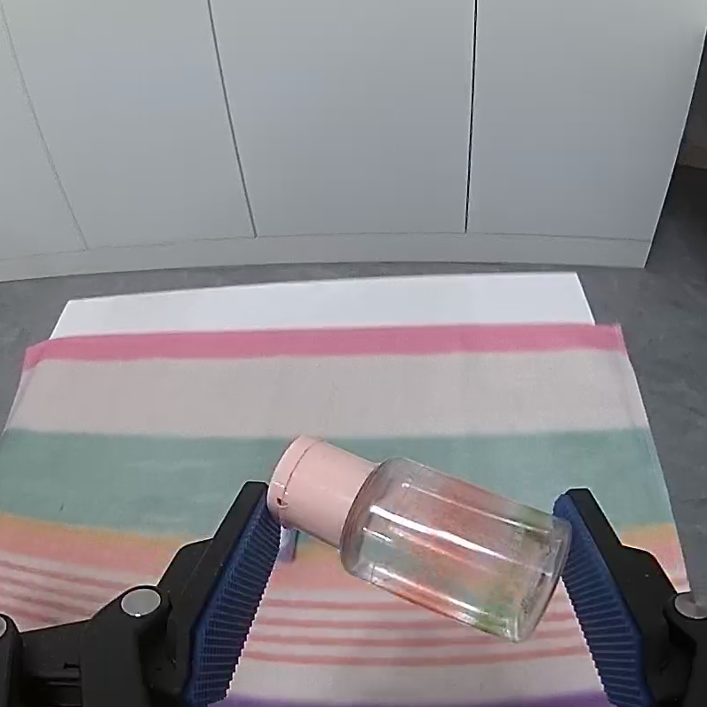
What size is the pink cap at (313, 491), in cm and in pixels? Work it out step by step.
True span: about 1.9 cm
Opposite edges: (296, 528), (335, 447)
Span in pixels = sqrt((335 - 296)^2 + (528 - 447)^2) = 90 px
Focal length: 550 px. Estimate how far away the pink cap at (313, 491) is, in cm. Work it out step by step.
Depth = focal length * true span / span in pixels = 550 * 1.9 / 90 = 11.6 cm
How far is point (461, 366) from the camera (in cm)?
45.0
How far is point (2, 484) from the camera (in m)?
0.365
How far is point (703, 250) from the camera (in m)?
1.280
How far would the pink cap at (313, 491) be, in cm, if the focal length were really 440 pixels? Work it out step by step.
Depth = focal length * true span / span in pixels = 440 * 1.9 / 90 = 9.3 cm
